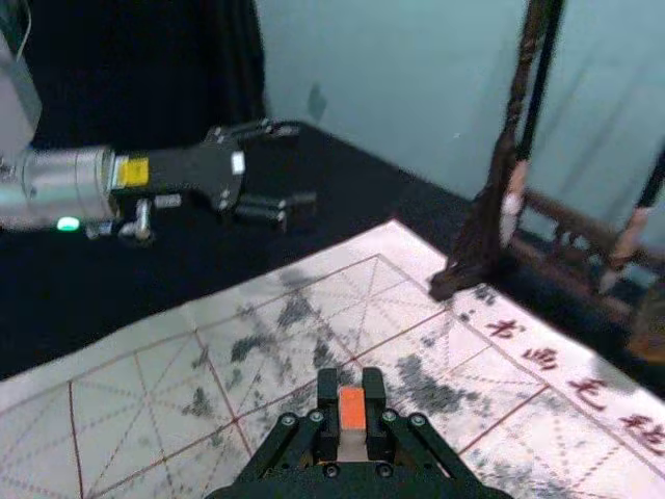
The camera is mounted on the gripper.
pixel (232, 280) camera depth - 40.9 centimeters
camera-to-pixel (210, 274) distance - 41.8 centimeters
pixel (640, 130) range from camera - 33.0 centimeters
